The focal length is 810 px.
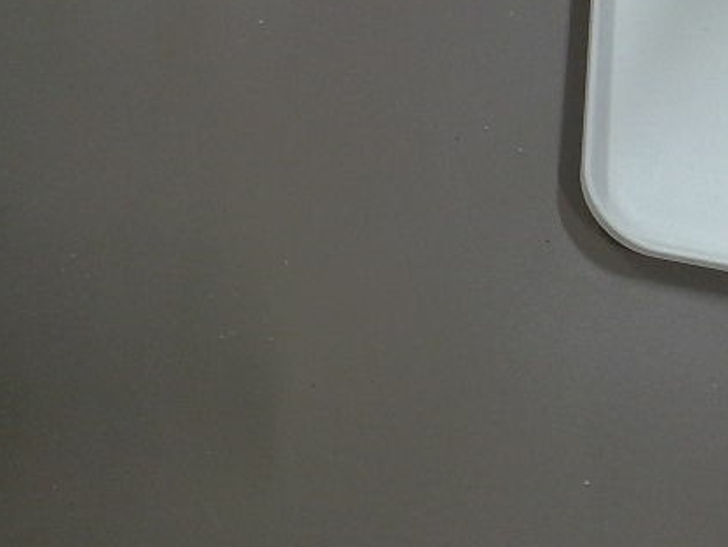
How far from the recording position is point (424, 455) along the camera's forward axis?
0.983 ft

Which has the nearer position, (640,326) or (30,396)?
(30,396)

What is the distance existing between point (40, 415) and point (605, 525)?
209 millimetres

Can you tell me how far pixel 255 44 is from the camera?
0.356 m

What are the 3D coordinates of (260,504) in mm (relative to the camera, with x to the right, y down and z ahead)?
(-37, 81, 286)

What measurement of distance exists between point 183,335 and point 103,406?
0.124 feet

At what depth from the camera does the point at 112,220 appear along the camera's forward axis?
0.317 meters

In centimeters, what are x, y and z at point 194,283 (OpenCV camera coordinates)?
(-6.5, 0.4, 31.2)

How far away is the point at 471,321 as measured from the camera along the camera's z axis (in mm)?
322

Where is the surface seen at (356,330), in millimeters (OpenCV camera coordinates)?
(-3, 22, 314)

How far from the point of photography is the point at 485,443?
11.99 inches

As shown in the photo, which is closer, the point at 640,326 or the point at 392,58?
the point at 640,326

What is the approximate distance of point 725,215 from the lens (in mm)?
356

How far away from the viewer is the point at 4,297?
300 millimetres

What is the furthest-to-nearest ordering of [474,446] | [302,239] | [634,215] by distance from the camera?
[634,215] → [302,239] → [474,446]

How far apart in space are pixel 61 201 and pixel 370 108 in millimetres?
132

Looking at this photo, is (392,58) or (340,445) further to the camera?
(392,58)

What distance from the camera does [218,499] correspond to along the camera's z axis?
0.933 feet

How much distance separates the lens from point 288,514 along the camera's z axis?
0.286m

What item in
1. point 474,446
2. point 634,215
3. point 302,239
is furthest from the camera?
point 634,215

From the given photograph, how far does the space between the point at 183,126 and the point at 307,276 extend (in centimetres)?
8.2

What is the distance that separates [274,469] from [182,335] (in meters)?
0.061

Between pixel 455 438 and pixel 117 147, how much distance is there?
0.176 m
